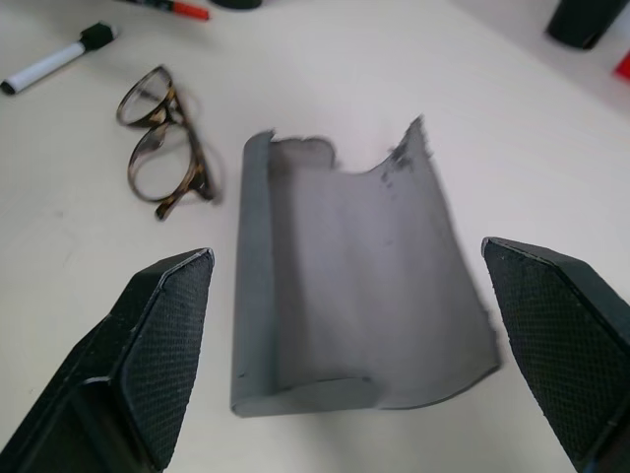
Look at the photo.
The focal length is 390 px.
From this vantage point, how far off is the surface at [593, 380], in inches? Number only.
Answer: 2.5
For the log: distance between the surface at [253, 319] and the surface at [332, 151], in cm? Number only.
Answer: 13.3
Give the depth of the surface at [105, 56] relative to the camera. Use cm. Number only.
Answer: 31.3
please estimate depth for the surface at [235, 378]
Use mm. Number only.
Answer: 165
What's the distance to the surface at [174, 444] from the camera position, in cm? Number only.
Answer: 7.2
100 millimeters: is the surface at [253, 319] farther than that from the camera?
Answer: Yes
